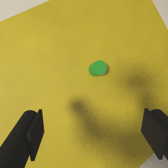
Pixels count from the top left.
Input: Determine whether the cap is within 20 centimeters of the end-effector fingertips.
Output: yes
